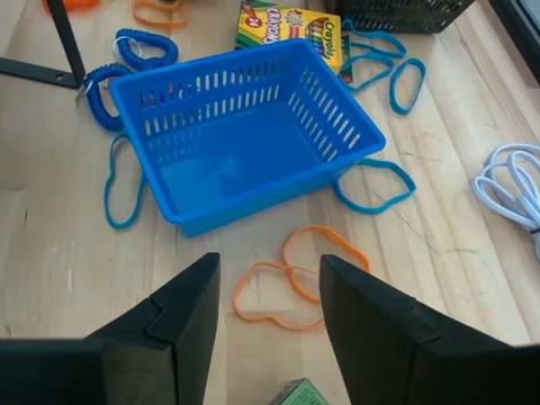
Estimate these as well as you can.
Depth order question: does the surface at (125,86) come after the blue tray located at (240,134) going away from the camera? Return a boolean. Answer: false
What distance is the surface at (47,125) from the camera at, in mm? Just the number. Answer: 268
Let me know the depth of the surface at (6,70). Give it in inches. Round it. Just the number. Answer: 11
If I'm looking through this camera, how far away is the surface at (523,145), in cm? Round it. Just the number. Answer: 35
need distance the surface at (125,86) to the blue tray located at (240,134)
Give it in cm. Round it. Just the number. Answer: 10
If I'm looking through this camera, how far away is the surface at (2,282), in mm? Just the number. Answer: 208
